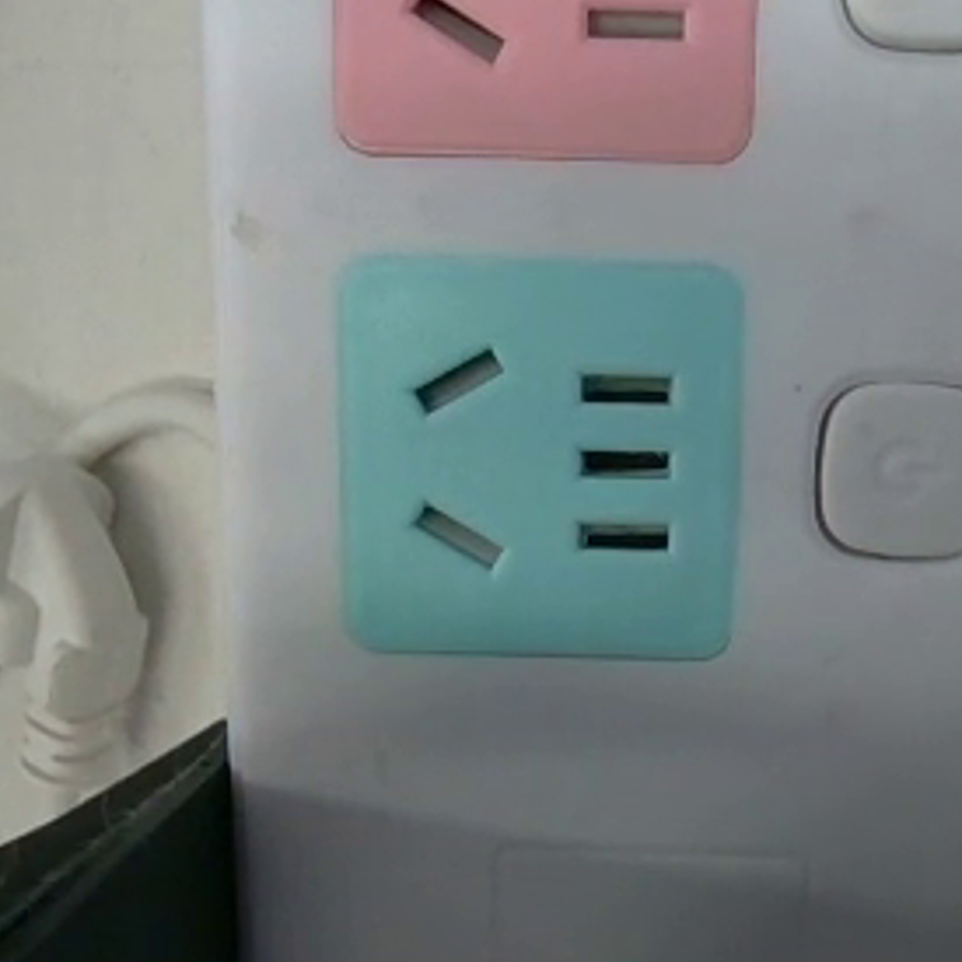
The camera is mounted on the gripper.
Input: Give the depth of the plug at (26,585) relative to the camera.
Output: 21.6 cm.
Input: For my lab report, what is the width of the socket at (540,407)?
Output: 3.4 cm.
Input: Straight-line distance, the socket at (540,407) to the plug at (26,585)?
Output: 13.5 cm.
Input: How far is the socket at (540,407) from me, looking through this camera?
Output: 11.7 cm.
